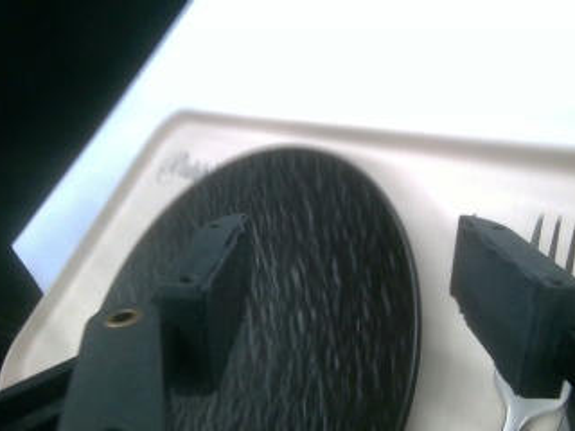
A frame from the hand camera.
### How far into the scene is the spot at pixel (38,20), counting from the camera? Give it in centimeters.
80.9

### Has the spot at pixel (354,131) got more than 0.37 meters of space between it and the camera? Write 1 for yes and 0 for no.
0

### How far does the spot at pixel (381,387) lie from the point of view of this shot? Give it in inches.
5.5

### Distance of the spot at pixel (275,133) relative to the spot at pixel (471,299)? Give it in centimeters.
20.3

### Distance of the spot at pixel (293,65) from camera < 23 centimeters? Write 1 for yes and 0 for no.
0

